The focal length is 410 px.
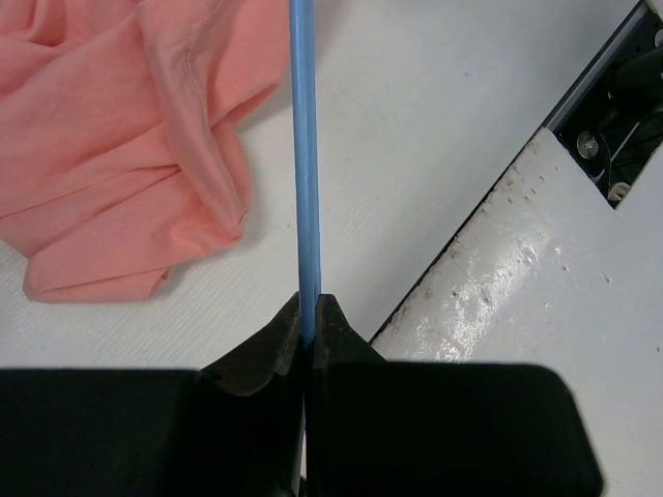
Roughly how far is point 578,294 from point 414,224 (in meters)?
0.207

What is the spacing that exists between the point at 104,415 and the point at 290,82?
34.7cm

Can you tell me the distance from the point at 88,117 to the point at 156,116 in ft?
0.138

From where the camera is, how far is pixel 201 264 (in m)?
0.320

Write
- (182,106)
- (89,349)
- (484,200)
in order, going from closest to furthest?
(182,106)
(89,349)
(484,200)

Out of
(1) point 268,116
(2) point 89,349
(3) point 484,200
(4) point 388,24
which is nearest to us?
(2) point 89,349

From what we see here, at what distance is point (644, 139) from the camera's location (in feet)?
1.481

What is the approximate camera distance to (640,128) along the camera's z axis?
449 millimetres

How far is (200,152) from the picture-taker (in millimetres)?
262

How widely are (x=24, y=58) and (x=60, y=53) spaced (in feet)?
0.070

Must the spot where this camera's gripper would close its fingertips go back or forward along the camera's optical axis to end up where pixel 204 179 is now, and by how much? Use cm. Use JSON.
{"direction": "forward", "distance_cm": 12.9}

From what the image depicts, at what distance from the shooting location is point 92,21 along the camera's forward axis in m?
0.277

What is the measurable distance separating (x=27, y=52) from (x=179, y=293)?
0.190 m

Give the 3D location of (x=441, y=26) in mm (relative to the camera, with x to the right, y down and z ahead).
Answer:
(108, -215, 378)

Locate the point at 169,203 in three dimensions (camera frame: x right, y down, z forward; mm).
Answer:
(-113, -37, 288)

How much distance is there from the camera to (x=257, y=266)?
1.090 feet

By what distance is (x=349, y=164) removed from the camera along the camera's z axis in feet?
1.160

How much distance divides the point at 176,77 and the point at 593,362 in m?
0.480

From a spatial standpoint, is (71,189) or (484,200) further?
(484,200)

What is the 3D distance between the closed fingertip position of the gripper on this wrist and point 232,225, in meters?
0.151

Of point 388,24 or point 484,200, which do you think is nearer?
point 388,24

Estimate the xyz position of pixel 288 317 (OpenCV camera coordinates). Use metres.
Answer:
(-0.011, 0.018, 0.115)

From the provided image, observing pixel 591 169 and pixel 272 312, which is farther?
pixel 591 169

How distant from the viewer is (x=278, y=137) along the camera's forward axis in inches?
13.22

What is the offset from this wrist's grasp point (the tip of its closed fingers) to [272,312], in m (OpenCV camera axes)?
(-0.040, 0.031, 0.187)

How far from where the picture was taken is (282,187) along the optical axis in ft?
1.106

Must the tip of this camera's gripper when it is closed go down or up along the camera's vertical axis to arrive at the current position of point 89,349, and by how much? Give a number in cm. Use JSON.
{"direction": "down", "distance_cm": 5.4}
